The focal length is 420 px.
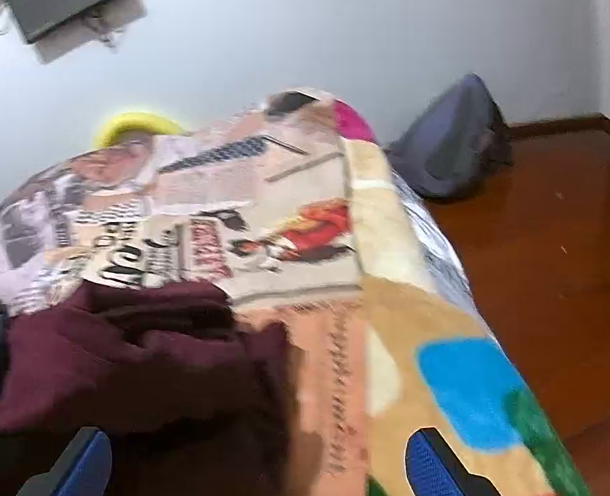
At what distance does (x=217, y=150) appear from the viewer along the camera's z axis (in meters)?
0.722

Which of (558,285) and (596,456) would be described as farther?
(558,285)

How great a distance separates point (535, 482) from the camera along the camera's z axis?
0.648 feet

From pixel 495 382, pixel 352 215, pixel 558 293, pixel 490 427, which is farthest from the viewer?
pixel 558 293

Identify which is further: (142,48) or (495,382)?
(142,48)

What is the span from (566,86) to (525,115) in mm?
269

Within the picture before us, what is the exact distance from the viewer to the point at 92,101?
130.1 cm

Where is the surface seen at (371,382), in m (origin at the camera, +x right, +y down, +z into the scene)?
(0.049, 0.094, 0.287)

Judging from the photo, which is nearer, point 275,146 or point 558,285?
point 275,146

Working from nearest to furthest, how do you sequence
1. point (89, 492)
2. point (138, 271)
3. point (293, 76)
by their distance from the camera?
point (89, 492), point (138, 271), point (293, 76)

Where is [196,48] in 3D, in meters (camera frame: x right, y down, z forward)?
(-0.340, -0.693, 1.281)

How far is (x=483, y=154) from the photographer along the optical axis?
52.60 inches

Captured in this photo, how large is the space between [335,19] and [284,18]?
174 mm

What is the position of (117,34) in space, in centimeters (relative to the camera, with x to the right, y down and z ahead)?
(-59.0, -75.4, 118.5)

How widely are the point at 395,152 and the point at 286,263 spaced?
42.47 inches

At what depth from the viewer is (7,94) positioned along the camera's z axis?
1.182 m

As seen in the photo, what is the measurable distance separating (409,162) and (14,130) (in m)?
1.435

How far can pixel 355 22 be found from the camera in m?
1.308

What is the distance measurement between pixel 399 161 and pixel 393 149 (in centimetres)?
6.4

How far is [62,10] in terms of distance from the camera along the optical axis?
102.3cm

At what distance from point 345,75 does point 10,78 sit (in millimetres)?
1203

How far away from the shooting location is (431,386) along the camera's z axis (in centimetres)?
28.1

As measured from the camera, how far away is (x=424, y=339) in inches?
12.76
